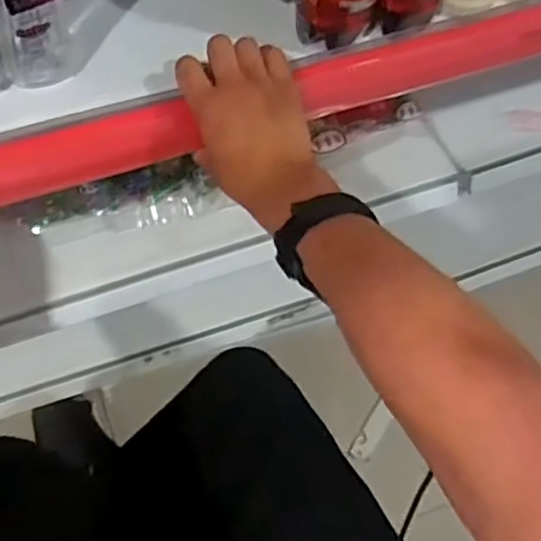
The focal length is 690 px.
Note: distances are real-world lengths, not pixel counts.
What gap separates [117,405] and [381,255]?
873mm

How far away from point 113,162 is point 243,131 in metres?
0.12

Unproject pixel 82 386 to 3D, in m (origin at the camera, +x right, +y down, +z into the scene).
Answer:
(-0.282, 0.171, 1.024)

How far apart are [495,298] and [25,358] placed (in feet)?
3.29

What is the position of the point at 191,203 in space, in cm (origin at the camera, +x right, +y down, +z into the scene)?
(-9.6, -8.1, 81.9)

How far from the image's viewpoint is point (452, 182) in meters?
0.91

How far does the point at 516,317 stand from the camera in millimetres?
1543

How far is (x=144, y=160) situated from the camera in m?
0.55

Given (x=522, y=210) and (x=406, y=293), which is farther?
(x=522, y=210)

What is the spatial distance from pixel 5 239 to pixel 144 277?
0.544ft

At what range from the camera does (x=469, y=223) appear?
1.44 meters

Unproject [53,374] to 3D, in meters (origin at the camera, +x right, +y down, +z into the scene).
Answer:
(-0.324, 0.153, 1.015)

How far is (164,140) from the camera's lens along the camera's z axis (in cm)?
54.5

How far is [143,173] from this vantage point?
2.626ft

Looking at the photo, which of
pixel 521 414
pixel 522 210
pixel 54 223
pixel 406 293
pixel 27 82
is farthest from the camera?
pixel 522 210

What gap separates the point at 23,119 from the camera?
50.4cm

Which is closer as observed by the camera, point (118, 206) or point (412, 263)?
point (412, 263)

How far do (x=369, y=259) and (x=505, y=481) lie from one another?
139 mm

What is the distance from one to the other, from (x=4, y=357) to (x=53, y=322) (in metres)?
0.29

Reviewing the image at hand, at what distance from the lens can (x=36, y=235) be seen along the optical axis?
0.77 m

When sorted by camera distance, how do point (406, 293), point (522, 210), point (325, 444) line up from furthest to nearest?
point (522, 210), point (325, 444), point (406, 293)

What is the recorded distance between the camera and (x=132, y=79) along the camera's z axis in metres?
0.53

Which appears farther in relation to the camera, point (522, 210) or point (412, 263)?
point (522, 210)
